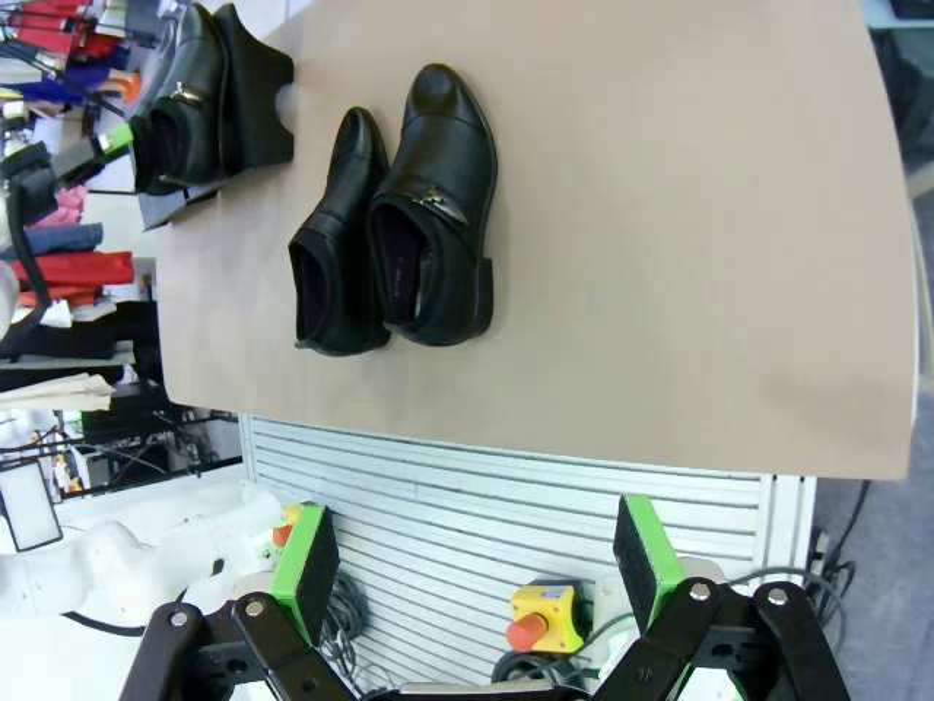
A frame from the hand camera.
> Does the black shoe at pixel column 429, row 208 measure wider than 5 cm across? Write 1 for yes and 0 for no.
1
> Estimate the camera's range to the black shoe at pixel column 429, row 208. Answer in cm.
Roughly 41.3 cm.
